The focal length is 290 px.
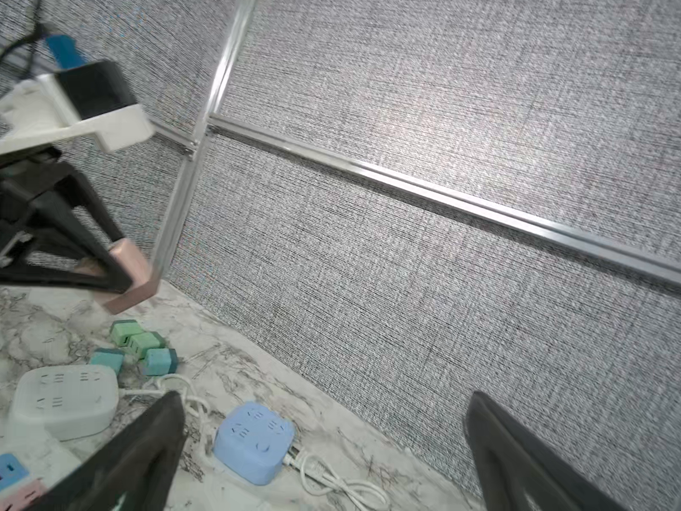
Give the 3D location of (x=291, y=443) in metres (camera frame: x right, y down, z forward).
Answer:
(-0.076, 0.265, 0.435)

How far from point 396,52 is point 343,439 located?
0.765 metres

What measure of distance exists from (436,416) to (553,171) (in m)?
0.468

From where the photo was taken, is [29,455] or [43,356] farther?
[43,356]

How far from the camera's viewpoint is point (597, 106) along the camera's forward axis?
1.627 ft

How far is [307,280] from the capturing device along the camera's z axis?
692mm

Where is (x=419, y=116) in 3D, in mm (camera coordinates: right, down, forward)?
(169, -280, 615)

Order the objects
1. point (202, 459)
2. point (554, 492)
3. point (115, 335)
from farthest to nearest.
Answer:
point (115, 335) → point (202, 459) → point (554, 492)

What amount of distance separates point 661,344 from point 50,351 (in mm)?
952

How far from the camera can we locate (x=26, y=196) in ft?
0.512

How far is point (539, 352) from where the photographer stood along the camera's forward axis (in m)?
0.507

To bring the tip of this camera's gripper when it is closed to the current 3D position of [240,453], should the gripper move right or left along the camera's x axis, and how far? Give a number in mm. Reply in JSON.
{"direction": "left", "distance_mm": 131}

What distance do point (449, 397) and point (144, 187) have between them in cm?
89.3

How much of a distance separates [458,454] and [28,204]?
0.659m

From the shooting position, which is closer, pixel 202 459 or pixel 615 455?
pixel 202 459

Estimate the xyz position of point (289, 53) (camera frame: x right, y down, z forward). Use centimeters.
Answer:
(-14.2, -51.8, 76.5)

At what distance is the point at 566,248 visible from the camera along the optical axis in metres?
0.503

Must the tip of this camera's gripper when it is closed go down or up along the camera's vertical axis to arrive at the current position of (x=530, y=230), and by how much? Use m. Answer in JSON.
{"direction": "up", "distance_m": 0.090}

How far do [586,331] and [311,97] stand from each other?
2.393ft

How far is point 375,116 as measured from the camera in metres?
0.653

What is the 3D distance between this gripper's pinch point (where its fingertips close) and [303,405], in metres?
0.540

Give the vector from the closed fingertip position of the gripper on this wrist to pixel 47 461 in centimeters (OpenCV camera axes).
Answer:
(-29.4, 14.7, 18.5)

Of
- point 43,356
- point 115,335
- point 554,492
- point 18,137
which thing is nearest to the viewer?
point 554,492

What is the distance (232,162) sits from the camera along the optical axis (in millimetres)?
817

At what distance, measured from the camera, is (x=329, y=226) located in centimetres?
68.1

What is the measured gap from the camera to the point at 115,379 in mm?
406

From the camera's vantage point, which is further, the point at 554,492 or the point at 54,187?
the point at 54,187
